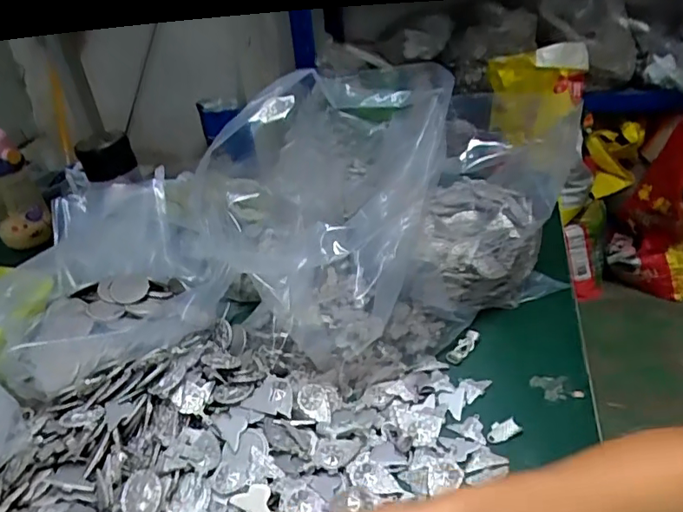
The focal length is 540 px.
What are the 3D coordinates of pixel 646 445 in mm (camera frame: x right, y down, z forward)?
(198, 123, 354)

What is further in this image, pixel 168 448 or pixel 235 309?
pixel 235 309

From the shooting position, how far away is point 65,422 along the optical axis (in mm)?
452

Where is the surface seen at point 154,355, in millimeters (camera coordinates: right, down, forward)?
(-174, 92, 504)

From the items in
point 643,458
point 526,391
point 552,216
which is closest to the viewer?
point 643,458

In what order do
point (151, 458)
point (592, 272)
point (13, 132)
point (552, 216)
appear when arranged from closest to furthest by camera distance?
point (151, 458) → point (552, 216) → point (592, 272) → point (13, 132)

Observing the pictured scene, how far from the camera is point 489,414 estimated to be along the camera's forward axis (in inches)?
19.22

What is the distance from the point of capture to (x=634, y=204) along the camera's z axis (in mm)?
1656

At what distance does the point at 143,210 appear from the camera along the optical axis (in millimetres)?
713

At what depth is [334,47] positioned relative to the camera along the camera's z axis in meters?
1.69

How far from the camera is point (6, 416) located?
1.477ft

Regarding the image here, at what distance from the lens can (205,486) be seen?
44.0 centimetres

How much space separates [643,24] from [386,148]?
5.258 ft

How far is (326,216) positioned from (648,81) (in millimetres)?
1509

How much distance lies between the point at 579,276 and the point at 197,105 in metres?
1.58

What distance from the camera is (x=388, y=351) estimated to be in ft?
1.79

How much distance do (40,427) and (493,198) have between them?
50.1 cm

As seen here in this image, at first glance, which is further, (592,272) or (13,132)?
(13,132)

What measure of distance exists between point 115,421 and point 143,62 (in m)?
2.21

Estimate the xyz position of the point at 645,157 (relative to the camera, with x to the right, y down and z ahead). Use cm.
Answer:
(110.1, -35.7, 198.0)

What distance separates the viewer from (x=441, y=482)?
0.44m

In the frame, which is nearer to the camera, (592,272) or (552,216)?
(552,216)

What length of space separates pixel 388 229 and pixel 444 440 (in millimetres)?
191
